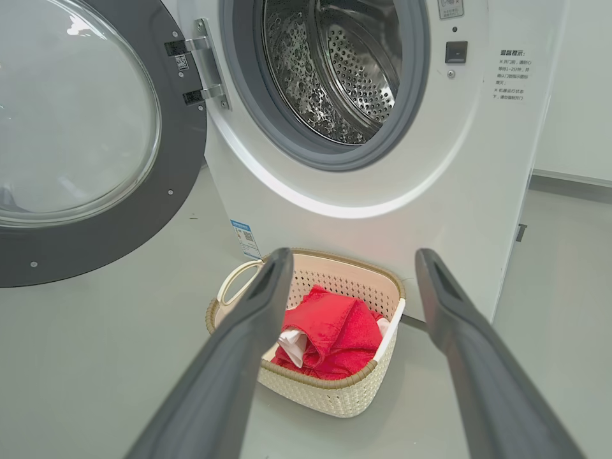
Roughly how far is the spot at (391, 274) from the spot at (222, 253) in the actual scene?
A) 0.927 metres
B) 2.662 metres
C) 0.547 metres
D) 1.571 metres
C
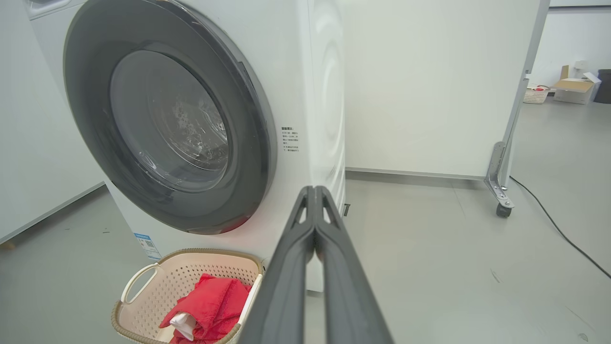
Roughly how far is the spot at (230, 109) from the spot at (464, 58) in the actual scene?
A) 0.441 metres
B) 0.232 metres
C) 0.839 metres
C
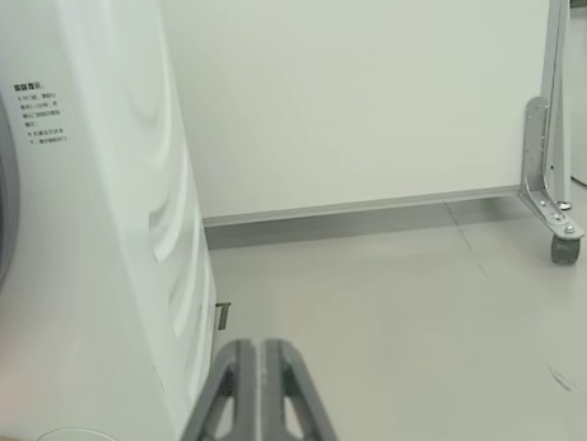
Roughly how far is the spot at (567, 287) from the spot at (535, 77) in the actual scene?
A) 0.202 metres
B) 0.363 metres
B
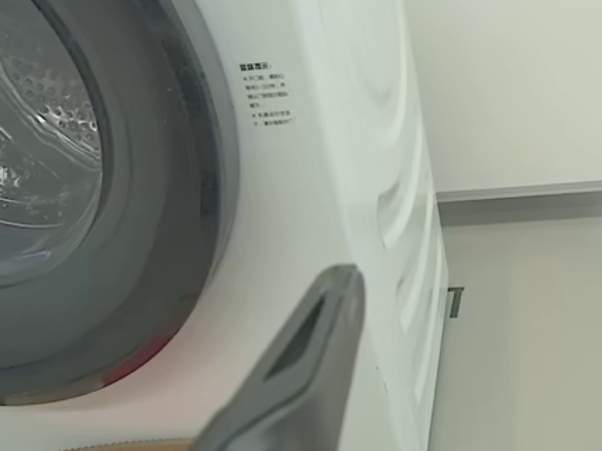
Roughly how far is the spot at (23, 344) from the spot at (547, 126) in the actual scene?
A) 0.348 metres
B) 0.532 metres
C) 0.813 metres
C
